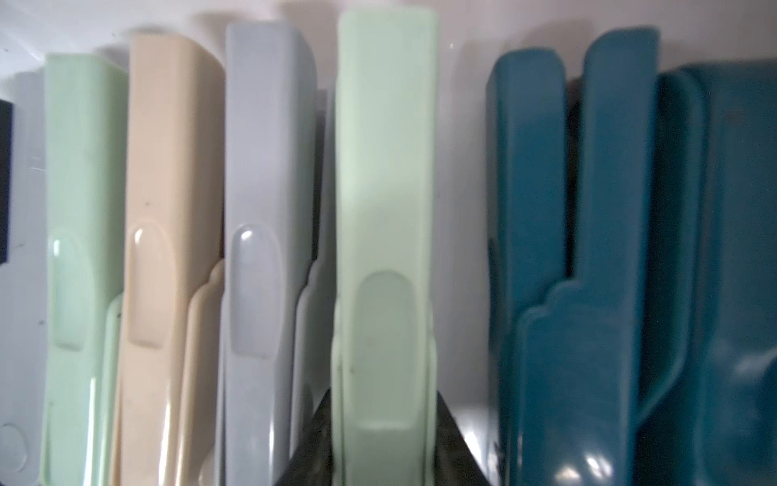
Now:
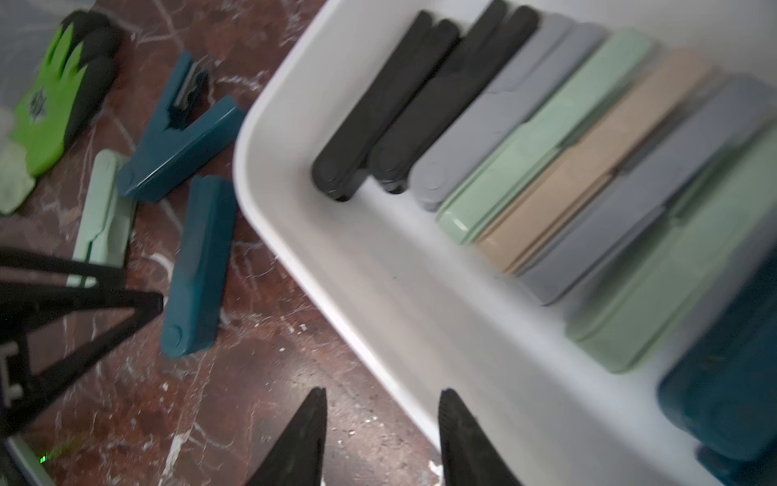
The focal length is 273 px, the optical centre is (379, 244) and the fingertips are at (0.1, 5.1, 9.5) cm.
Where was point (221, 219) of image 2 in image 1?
out of view
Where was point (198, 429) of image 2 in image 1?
out of view
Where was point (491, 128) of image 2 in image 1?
[32, 316]
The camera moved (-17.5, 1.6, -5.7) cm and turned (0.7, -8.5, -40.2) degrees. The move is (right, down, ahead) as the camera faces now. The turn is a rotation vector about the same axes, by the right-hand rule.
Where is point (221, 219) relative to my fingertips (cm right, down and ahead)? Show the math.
Same point in image 1: out of view, so can't triangulate
Depth ≈ 23.9 cm
Right of the camera ≈ -13.8 cm
Down from the camera ≈ -2.0 cm
Offset = (right, down, depth) − fingertips = (-13.8, -2.0, 23.9) − (0.1, 5.1, 9.5) = (-13.9, -7.1, 14.4) cm
If I closed now, would that point be between the fingertips? no
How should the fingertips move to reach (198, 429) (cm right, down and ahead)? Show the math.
Same point in image 1: out of view, so can't triangulate
Depth ≈ 23.5 cm
Right of the camera ≈ -15.6 cm
Down from the camera ≈ 14.9 cm
Offset = (right, down, depth) − fingertips = (-15.6, 14.9, 23.5) − (0.1, 5.1, 9.5) = (-15.7, 9.8, 14.0) cm
If I closed now, would that point be between the fingertips? no
